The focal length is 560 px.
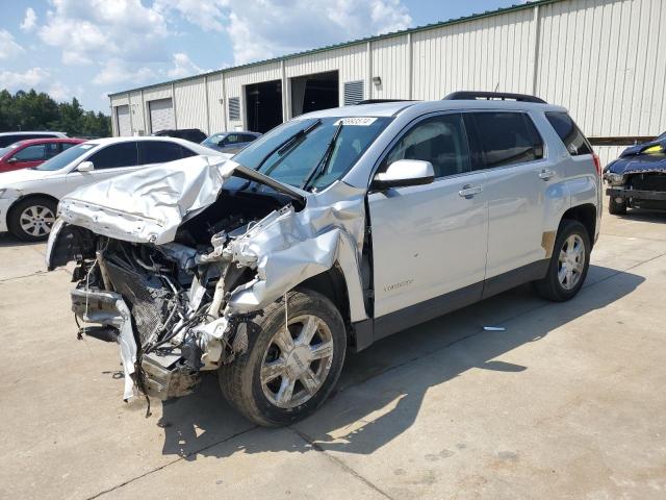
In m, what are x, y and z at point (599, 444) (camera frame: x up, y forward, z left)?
(-1.08, 3.12, -1.48)

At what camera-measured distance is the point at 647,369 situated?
13.3 feet

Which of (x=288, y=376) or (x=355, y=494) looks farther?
(x=288, y=376)

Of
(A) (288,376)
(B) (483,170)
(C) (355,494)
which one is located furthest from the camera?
(B) (483,170)

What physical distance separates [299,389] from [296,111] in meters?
22.0

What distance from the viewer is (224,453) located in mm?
3109

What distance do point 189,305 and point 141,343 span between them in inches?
16.0

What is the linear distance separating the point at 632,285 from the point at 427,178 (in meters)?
3.84

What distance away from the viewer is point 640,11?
42.4ft

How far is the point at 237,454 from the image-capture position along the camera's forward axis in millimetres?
3092

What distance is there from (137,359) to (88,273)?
918 mm

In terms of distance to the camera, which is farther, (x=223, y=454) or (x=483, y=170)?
(x=483, y=170)

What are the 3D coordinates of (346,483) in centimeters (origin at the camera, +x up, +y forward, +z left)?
(-117, 282, -7)

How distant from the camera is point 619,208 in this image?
34.6ft

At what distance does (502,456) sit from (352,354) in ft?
5.25

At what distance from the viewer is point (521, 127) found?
4.91 metres

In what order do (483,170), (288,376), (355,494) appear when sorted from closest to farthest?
(355,494)
(288,376)
(483,170)

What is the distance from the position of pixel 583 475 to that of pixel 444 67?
16.1 metres

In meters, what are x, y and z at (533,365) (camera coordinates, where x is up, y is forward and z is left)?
(-0.85, 4.14, -1.48)

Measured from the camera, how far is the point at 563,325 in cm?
495

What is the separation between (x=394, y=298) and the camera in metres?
3.79

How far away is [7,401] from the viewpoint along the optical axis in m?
3.78

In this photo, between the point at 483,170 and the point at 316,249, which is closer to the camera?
the point at 316,249
